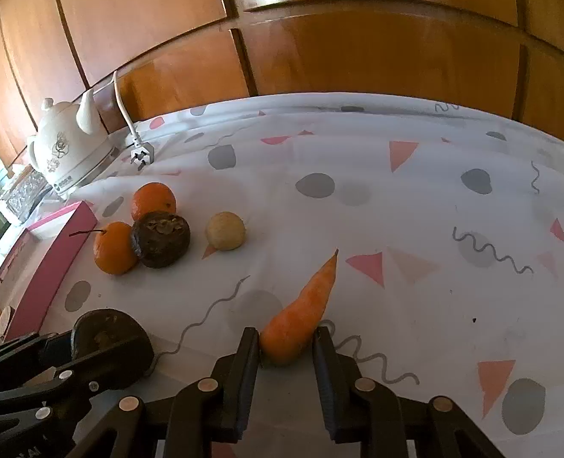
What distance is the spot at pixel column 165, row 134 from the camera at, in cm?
The camera is 38.8 cm from the spot at pixel column 165, row 134.
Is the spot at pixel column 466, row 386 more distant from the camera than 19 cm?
No.
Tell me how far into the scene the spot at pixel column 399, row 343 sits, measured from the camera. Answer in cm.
Around 10.7 cm.
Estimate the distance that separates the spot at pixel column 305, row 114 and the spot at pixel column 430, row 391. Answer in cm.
My estimate is 31.0 cm.
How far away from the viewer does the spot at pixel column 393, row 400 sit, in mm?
Its depth is about 61 mm.
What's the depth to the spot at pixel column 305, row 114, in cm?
That's 30.7 cm.
